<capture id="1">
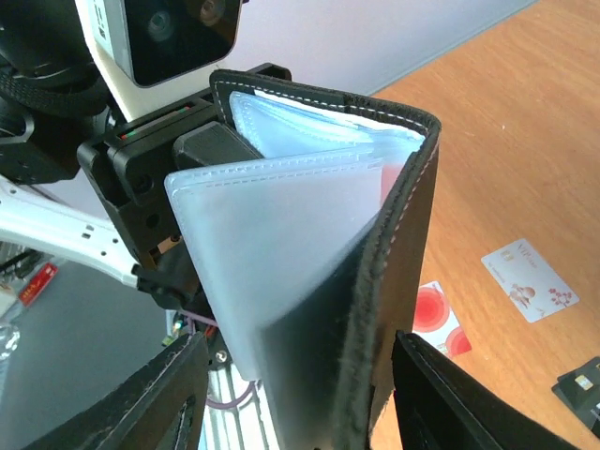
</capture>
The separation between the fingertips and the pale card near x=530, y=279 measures 388 mm.
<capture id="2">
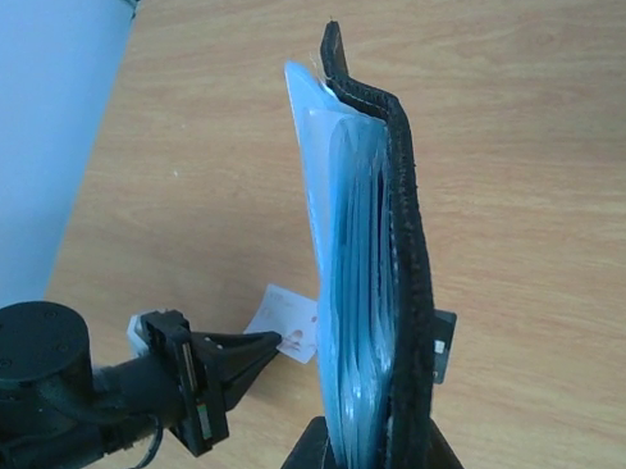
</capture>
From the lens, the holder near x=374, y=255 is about 80 mm away.
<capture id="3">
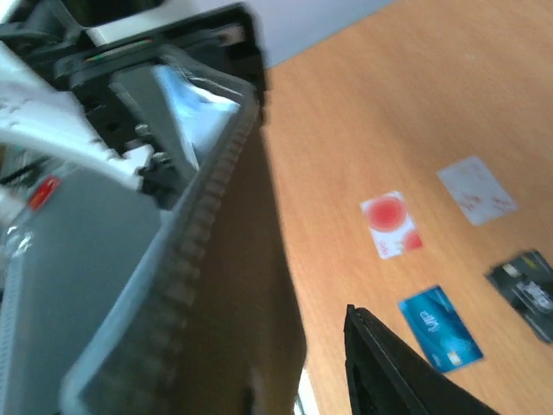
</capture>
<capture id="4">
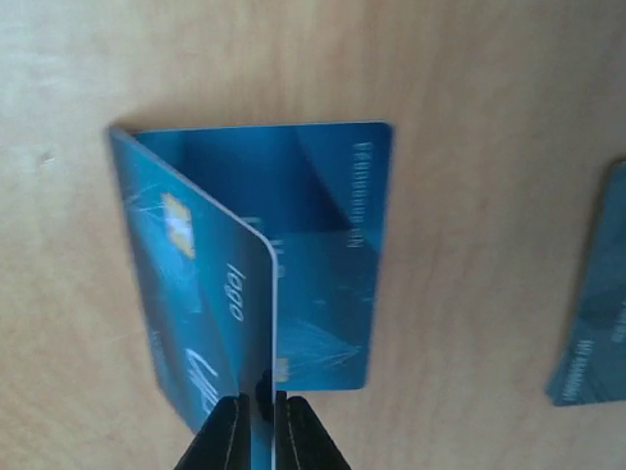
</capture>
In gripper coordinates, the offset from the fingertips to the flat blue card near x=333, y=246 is 17 mm right, 19 mm up and 36 mm forward.
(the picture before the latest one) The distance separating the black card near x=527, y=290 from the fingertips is 383 mm.
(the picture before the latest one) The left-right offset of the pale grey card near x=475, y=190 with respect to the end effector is 250 mm right.
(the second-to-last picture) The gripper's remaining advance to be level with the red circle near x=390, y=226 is 320 mm.
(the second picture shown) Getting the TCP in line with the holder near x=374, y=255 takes 0 mm right and 38 mm up.
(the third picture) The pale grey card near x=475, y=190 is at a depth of 425 mm.
